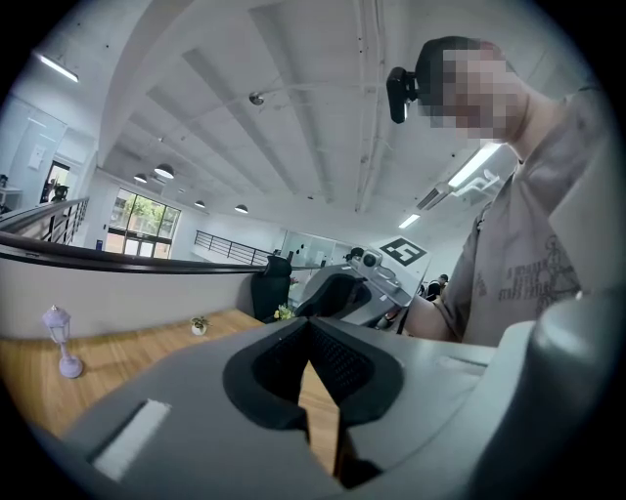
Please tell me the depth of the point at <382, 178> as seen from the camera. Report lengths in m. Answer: 3.358 m
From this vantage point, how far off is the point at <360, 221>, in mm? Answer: 5648 mm
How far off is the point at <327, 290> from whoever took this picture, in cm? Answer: 18.1 cm
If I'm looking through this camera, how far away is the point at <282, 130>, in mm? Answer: 2811 mm
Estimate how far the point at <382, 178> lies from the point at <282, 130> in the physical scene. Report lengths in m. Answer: 2.712 m
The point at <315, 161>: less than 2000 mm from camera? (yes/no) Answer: No
